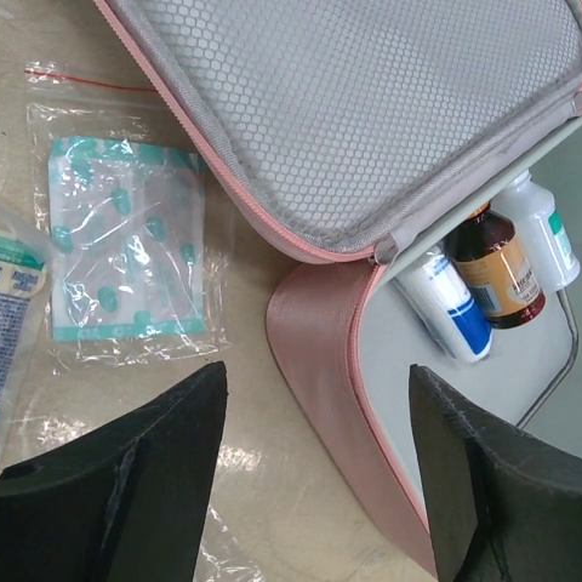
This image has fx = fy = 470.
[request] Measure the sideways offset of the white bottle at pixel (429, 284) from the jaws.
A. left by 2.4 inches
B. right by 2.4 inches
[reply] B
[request] What distance lies between the brown bottle at pixel (492, 263) and the tips of the gripper?
A. 3.7 inches
B. 7.3 inches
[reply] B
[request] What is the depth gap between the gripper fingertips and the white bottle at pixel (429, 284), along the approach direction only?
A. 11.2 inches
B. 6.9 inches
C. 4.3 inches
[reply] C
